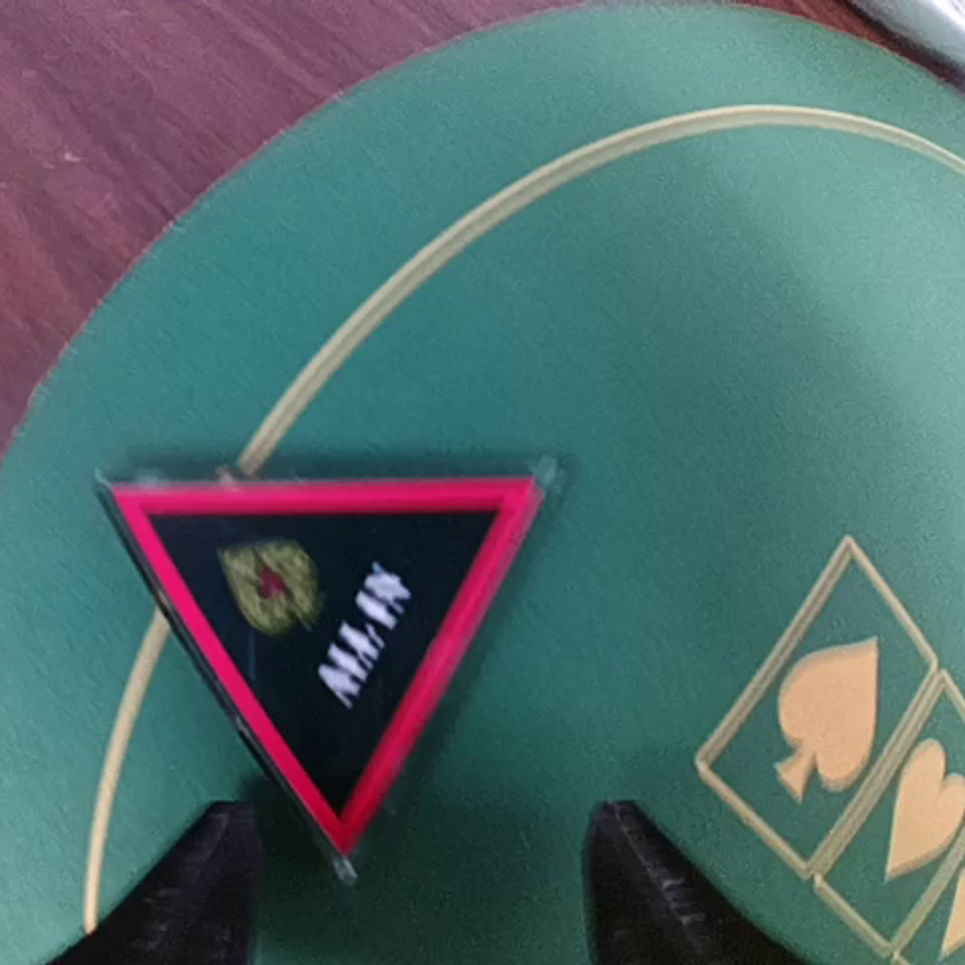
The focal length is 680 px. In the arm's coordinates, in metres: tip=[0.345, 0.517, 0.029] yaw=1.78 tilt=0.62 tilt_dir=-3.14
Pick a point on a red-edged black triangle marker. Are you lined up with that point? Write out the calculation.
Red-edged black triangle marker: pixel (330, 614)
Spot straight below the gripper: (415, 830)
Error right in the picture ~ -0.013 m
Error up in the picture ~ 0.034 m
Picture right, in the arm's axes = (cos(yaw), sin(yaw)) = (cos(1.78), sin(1.78)) = (-0.208, 0.978)
Picture up, in the arm's axes = (-sin(yaw), cos(yaw)) = (-0.978, -0.208)
Move = error right * picture right + error up * picture up = -0.013 * (-0.208, 0.978) + 0.034 * (-0.978, -0.208) = (-0.031, -0.020) m
Goal = tip + move = (0.345, 0.517) + (-0.031, -0.020) = (0.314, 0.497) m
Distance to move = sqrt((-0.031)**2 + (-0.020)**2) = 0.037 m
Lined up (within 0.02 m)? 0.037 >= 0.02, so no
